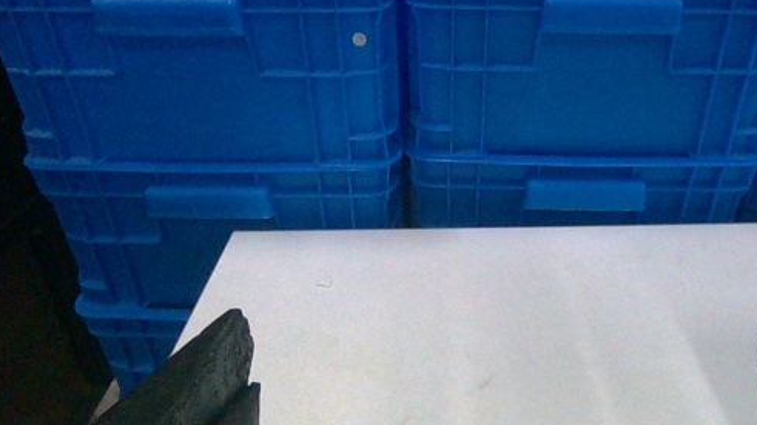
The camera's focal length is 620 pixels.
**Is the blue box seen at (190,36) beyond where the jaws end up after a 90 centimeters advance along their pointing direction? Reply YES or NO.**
NO

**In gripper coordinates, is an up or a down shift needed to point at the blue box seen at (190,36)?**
You'd move down.

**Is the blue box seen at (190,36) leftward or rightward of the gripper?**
It's left for the blue box seen at (190,36).

